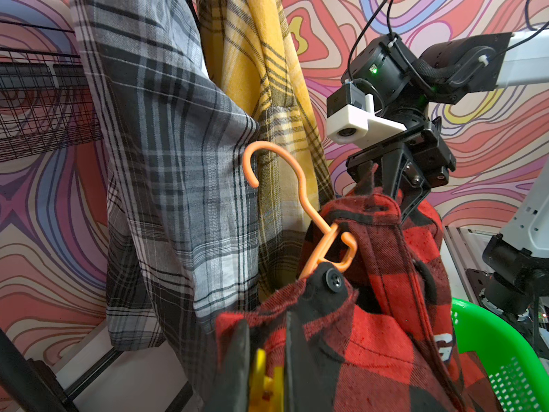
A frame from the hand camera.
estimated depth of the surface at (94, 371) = 14.2 inches.
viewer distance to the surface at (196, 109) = 5.5 inches.
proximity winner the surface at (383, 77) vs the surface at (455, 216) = The surface at (383, 77).
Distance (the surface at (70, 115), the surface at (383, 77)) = 20.4 inches.
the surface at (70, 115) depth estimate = 15.3 inches.
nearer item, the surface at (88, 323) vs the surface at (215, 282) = The surface at (215, 282).
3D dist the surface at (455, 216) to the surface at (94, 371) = 38.8 inches.
